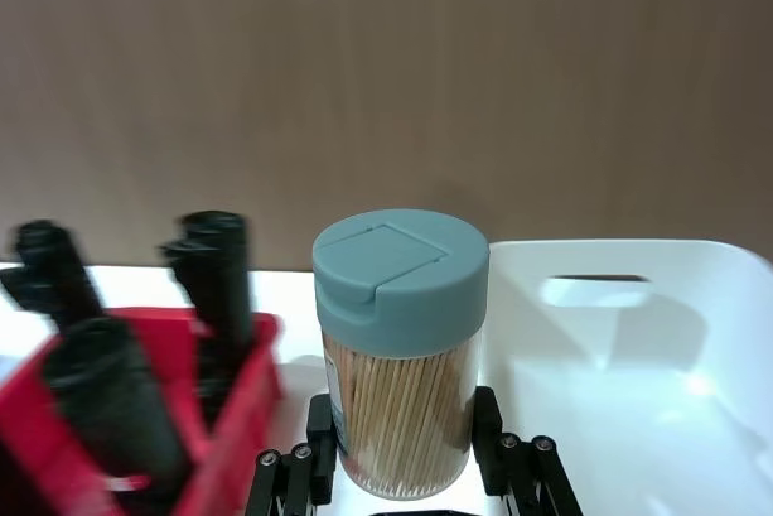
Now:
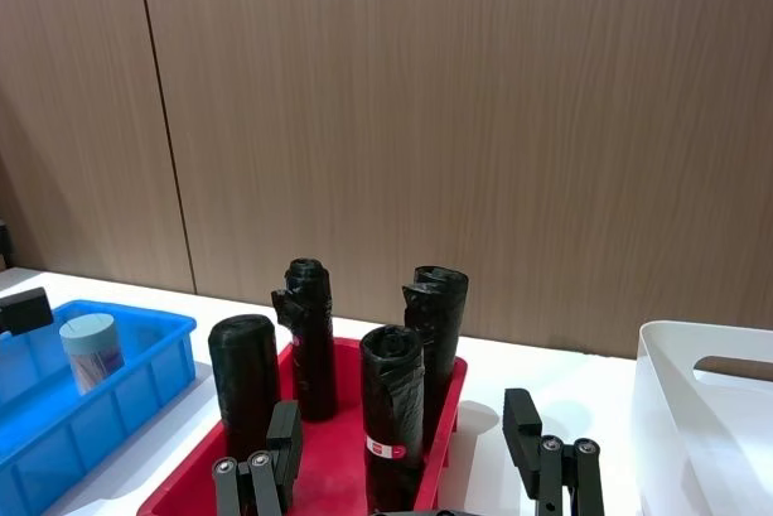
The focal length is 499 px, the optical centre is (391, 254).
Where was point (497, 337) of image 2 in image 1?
hidden
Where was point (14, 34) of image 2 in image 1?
out of view
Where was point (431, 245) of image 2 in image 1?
[254, 172]
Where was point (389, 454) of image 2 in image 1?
[125, 485]
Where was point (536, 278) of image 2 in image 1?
[380, 197]
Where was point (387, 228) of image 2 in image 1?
[198, 157]
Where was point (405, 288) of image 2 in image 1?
[166, 248]
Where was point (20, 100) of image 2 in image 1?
out of view
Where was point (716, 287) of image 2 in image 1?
[575, 186]
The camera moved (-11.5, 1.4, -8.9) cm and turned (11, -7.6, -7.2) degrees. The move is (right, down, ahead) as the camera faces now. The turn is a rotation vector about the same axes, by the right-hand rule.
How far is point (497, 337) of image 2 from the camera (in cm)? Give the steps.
Same point in image 1: hidden, so can't triangulate
Estimated depth ≈ 62.9 cm
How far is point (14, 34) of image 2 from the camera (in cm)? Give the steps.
Same point in image 1: out of view, so can't triangulate
Estimated depth ≈ 68.7 cm
